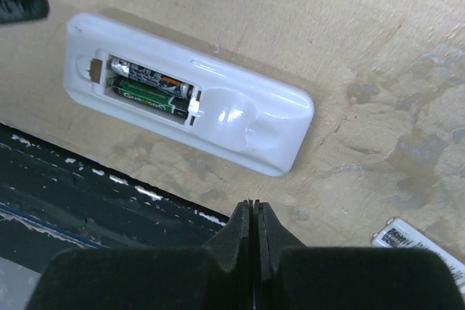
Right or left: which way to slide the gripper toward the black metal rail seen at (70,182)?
Left.
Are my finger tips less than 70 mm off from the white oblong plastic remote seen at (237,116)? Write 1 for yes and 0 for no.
1
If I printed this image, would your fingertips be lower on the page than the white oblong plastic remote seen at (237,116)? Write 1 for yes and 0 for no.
1.
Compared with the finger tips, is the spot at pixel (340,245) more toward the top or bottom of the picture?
Bottom.
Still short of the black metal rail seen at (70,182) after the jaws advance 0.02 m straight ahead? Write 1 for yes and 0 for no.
1
